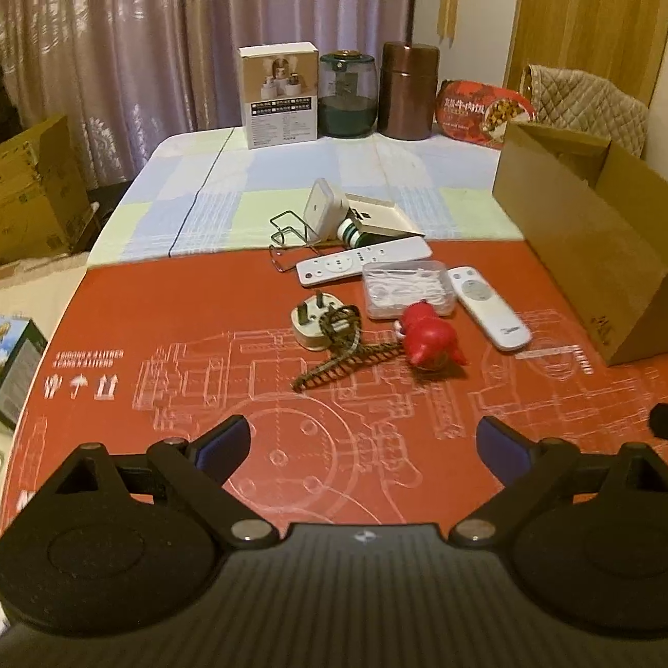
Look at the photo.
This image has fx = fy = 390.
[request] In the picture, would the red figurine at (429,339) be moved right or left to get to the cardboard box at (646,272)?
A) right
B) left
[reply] A
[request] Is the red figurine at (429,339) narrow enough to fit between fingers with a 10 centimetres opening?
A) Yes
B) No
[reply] A
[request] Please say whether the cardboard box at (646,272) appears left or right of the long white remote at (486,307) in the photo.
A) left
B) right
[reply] B
